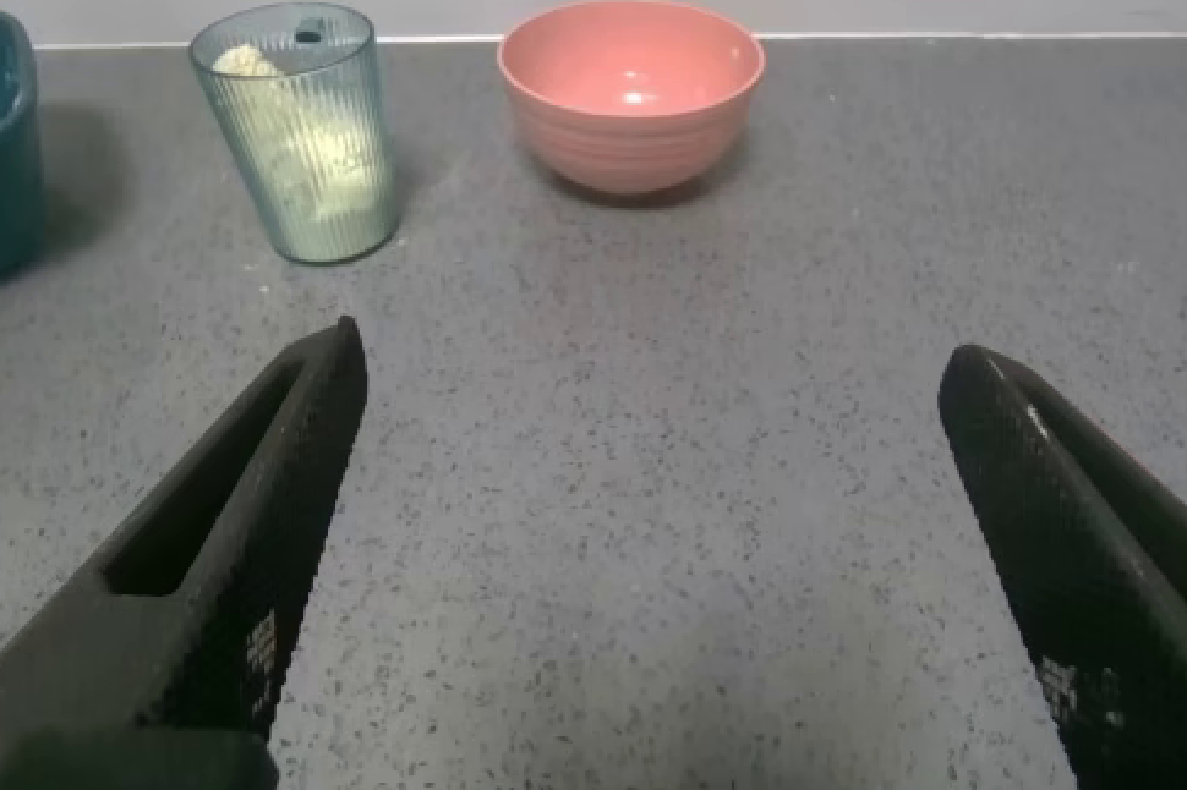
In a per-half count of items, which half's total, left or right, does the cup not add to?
right
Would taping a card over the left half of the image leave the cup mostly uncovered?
no
